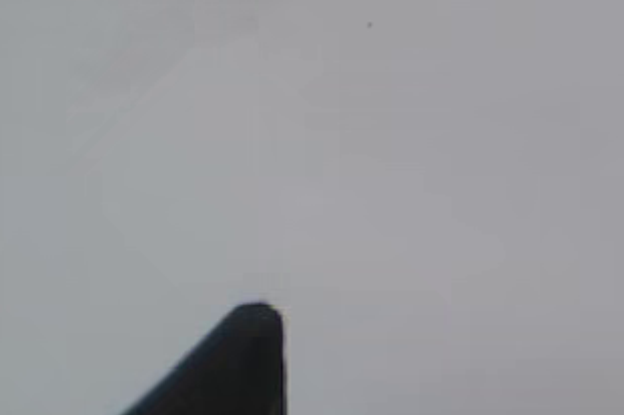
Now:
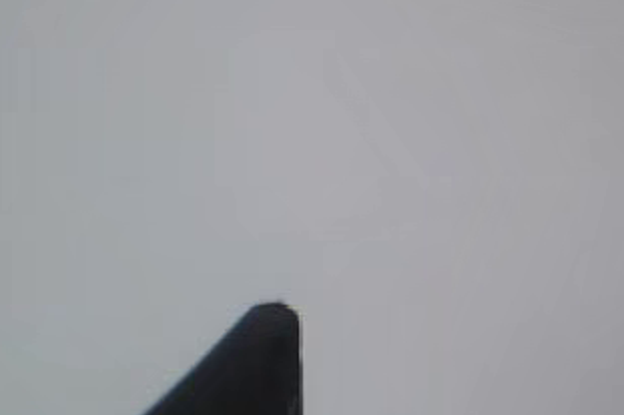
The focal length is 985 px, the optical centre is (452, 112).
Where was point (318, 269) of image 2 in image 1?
[105, 393]
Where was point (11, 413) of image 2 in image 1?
out of view
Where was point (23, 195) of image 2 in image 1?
out of view
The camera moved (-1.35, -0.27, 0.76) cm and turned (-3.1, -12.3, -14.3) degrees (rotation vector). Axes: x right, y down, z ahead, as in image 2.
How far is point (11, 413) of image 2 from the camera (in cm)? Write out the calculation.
Same point in image 1: out of view, so can't triangulate
Depth by eye ≈ 36.3 cm
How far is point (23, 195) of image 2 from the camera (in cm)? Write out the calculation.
Same point in image 1: out of view, so can't triangulate
Depth by eye ≈ 42.1 cm
